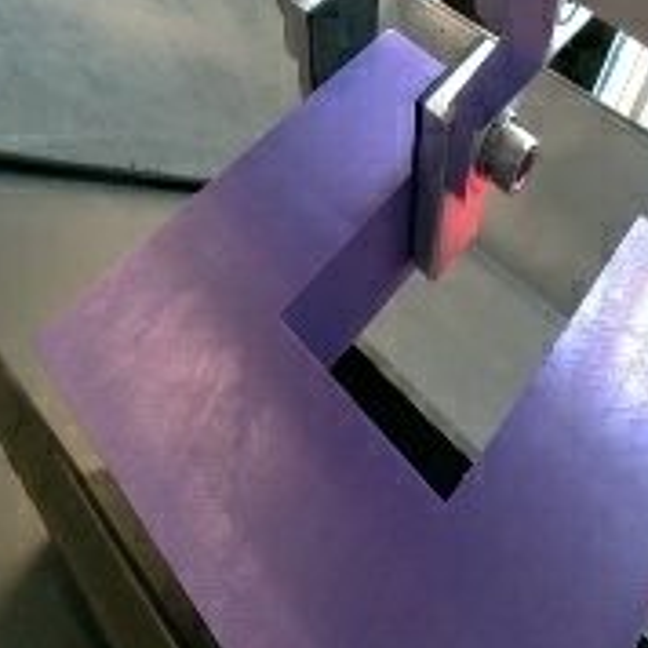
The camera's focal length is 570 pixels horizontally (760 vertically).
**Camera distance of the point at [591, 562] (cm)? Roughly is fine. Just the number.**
12

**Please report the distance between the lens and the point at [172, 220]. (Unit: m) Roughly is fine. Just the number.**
0.16

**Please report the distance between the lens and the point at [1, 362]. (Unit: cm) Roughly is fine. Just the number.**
11

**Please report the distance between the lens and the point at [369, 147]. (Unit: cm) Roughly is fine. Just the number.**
17

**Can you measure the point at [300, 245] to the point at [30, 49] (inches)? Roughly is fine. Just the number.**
7

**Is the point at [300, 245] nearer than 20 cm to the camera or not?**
Yes.

